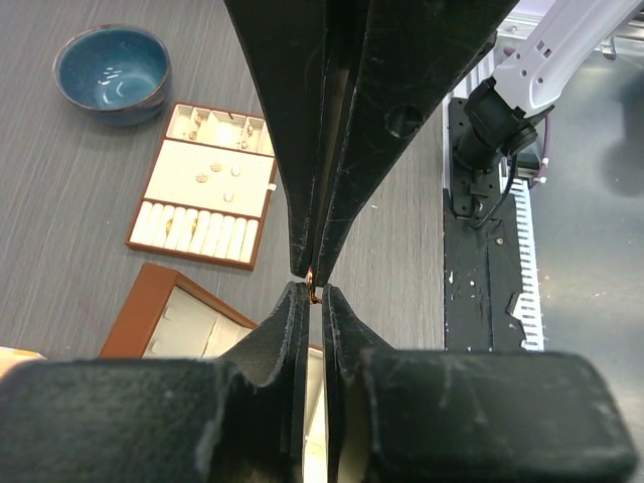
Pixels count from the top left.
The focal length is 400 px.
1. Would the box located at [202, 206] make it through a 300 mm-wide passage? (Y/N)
Y
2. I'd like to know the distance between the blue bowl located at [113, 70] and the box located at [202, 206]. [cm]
24.7 cm
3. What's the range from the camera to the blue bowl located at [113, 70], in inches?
21.5 in
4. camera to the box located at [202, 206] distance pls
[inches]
19.4 in
